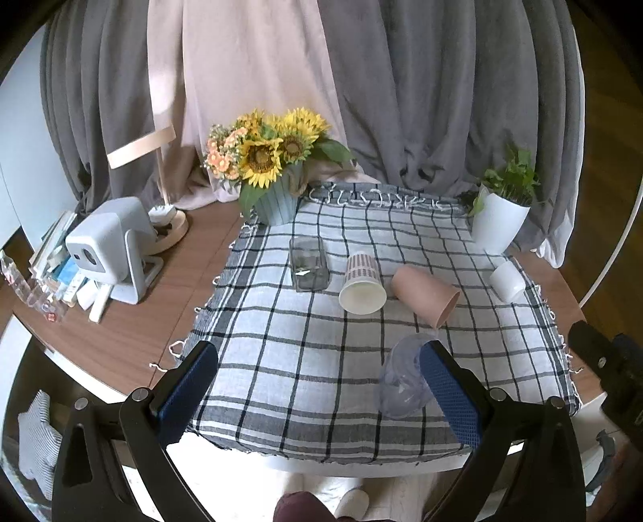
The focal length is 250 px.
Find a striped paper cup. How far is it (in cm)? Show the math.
Position in the image: (361, 279)
Edges: (344, 280), (385, 290)
Size in the image = √((385 - 344)² + (290 - 280)²) = 42 px
Actual size ≈ 6.4 cm
Depth = focal length × actual size / size in the image = 250 × 6.4 / 42 = 38.1 cm
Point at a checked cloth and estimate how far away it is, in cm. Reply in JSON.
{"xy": [281, 361], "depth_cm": 34.0}
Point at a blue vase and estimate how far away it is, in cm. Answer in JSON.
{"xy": [278, 200], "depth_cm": 54.2}
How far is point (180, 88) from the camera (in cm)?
45.8
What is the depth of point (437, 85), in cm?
41.8
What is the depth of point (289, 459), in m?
0.255
